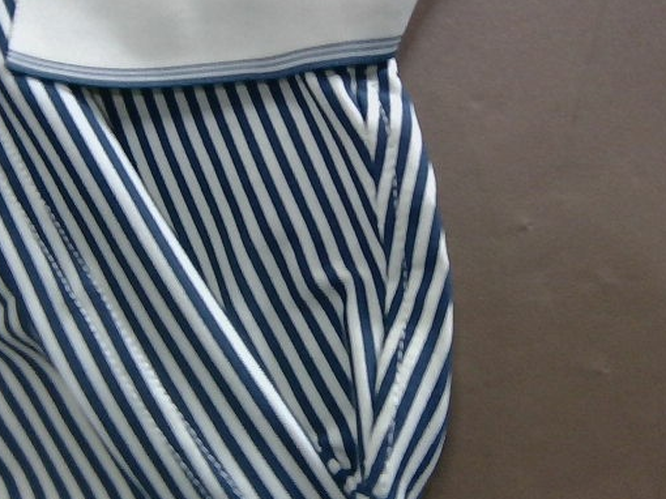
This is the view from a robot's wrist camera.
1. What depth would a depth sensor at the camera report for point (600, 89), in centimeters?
16.2
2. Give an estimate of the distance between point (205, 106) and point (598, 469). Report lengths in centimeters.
14.4
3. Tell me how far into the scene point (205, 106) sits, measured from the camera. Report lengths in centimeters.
17.6
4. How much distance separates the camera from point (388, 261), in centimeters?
16.5
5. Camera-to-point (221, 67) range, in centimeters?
17.3
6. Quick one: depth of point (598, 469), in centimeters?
15.5
